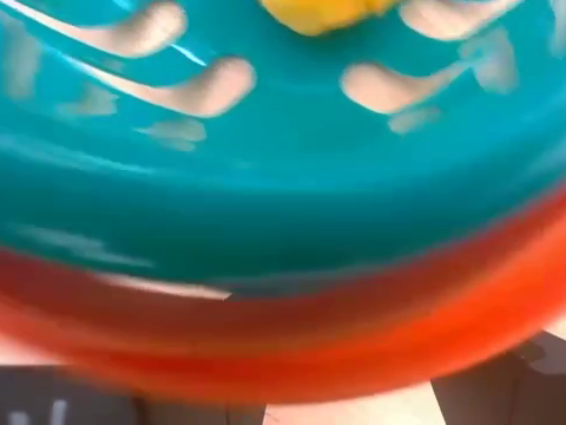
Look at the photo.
**Question:** Report the depth value at the spot at (158,34). Use a full sentence.
**Answer:** The spot at (158,34) lies at roughly 0.123 m from the camera.

**Question:** Along the viewing direction, how far away is the spot at (543,220)? Use a full sentence.
**Answer:** In this image, the depth of the spot at (543,220) is roughly 0.114 m.

**Question:** How far is the spot at (342,200) from where the picture was taken? Use a full sentence.
**Answer:** The camera sees the spot at (342,200) at a depth of 0.120 m.

**Question:** Please compute the straight-line distance between the spot at (530,151) and the spot at (565,307). Use a full sentence.
**Answer:** The 3D distance between the spot at (530,151) and the spot at (565,307) comes to 0.050 m.

**Question:** Say the depth of the spot at (530,151). Use a full sentence.
**Answer:** Seen from the camera, the spot at (530,151) lies at a depth of 0.117 m.

**Question:** How far apart, point to point, are the spot at (158,34) and the spot at (342,200)? Use a full sentence.
**Answer:** A straight line from the spot at (158,34) to the spot at (342,200) would be 0.077 m long.

**Question:** In this picture, how far from the camera is the spot at (263,58)? Use a full sentence.
**Answer:** Relative to the camera, the spot at (263,58) sits at a depth of 0.120 m.

**Question:** distance from the spot at (543,220) to the spot at (263,58)? Use a full sentence.
**Answer:** The distance separating the spot at (543,220) and the spot at (263,58) is roughly 0.102 m.

